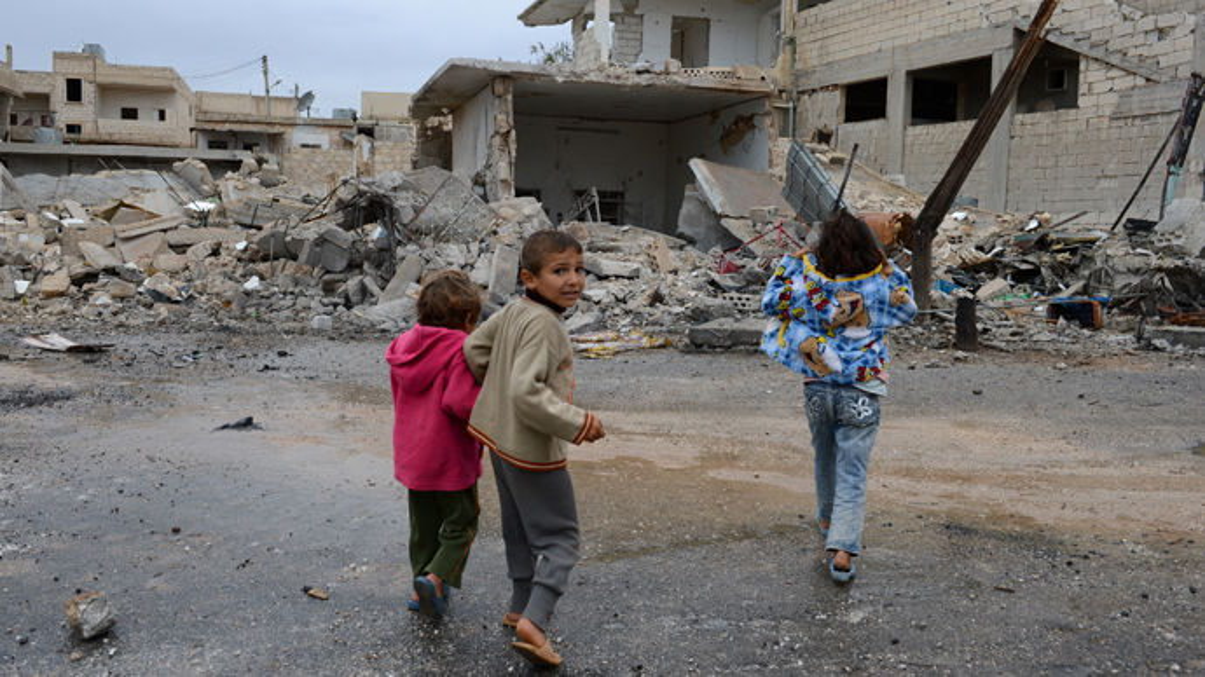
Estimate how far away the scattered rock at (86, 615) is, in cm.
254.9
